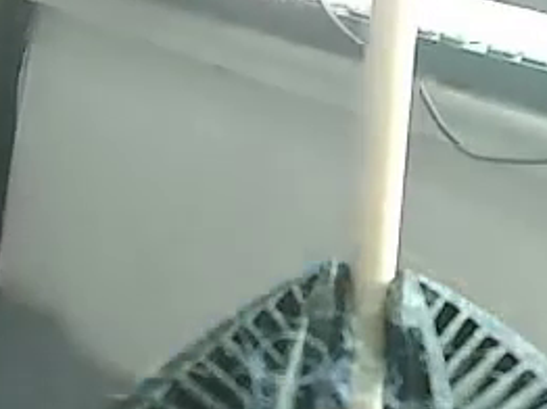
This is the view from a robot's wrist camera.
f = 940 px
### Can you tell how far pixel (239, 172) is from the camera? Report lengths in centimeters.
Around 62.6 centimeters

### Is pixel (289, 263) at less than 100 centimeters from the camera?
Yes

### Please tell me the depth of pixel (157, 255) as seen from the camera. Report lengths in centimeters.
Around 68.9 centimeters

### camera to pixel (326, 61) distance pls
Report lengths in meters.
Around 0.520 meters

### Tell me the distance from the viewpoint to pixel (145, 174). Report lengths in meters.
Around 0.685 meters

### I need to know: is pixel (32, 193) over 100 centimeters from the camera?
No

